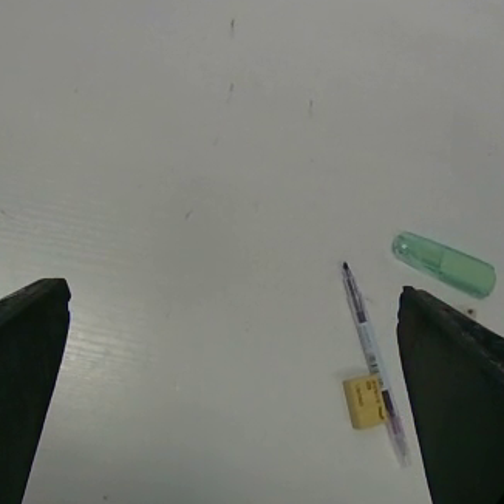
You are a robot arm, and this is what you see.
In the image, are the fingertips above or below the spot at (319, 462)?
above

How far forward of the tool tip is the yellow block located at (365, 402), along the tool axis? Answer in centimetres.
8.6 centimetres

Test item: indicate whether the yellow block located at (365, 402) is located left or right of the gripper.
right

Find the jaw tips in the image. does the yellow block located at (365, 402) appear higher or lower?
lower

